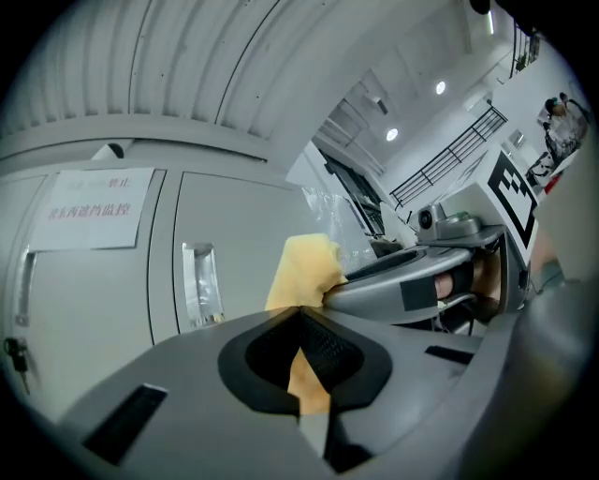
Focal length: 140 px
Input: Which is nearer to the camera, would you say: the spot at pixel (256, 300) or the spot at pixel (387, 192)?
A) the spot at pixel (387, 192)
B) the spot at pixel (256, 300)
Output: B
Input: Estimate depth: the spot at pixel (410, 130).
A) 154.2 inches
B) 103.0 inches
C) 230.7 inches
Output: A
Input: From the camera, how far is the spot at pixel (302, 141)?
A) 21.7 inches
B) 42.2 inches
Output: B
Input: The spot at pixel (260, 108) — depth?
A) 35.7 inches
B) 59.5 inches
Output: A
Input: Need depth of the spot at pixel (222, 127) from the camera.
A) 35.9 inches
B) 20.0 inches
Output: A
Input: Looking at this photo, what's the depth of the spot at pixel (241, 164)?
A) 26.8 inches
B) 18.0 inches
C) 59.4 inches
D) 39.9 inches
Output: D
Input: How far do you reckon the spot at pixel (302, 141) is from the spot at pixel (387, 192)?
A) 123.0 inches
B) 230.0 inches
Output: B
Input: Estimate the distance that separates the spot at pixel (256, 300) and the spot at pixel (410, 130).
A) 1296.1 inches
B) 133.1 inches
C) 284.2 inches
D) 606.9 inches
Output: C
